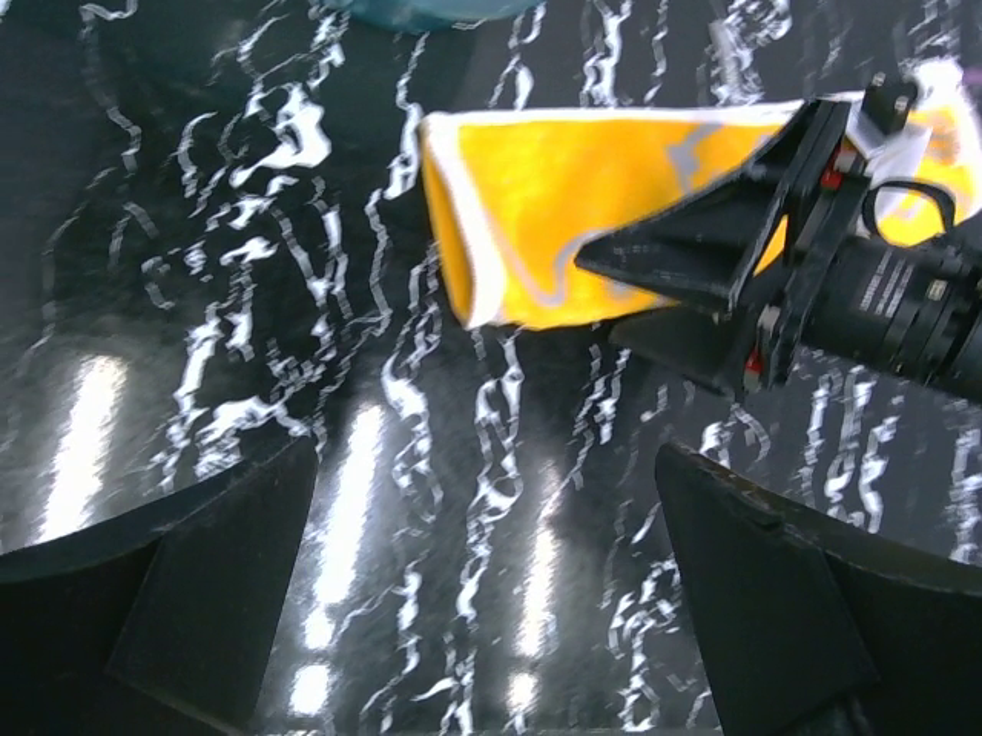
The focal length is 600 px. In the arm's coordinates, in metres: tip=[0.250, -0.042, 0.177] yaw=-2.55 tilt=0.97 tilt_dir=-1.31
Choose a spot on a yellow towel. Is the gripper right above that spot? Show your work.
Yellow towel: pixel (527, 183)
Going straight down, the gripper lands at: (346, 417)
Offset right in the image ≈ 0.093 m
Offset up in the image ≈ 0.129 m
Image right, in the arm's axes = (cos(yaw), sin(yaw)) = (cos(-2.55), sin(-2.55)) = (-0.830, -0.558)
Image up, in the arm's axes = (-sin(yaw), cos(yaw)) = (0.558, -0.830)
Move = offset right × image right + offset up × image up = 0.093 × (-0.830, -0.558) + 0.129 × (0.558, -0.830) = (-0.005, -0.159) m
Goal = tip + move = (0.250, -0.042) + (-0.005, -0.159) = (0.245, -0.201) m
Length of the move = √((-0.005)² + (-0.159)²) = 0.159 m
Lined up (within 0.02 m)? 0.159 ≥ 0.02, so no
